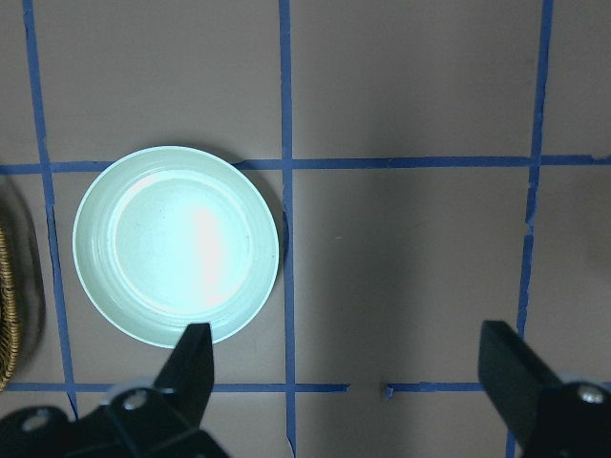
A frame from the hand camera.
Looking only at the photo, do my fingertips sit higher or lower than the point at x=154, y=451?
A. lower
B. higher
B
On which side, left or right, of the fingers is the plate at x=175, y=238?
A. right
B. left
B
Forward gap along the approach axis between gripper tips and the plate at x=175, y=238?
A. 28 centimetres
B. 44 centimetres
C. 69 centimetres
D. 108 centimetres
A
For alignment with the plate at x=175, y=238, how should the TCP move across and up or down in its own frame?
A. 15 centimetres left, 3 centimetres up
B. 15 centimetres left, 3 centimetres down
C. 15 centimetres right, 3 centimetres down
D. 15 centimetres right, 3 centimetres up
B
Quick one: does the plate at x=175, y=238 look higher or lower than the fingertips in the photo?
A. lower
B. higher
B
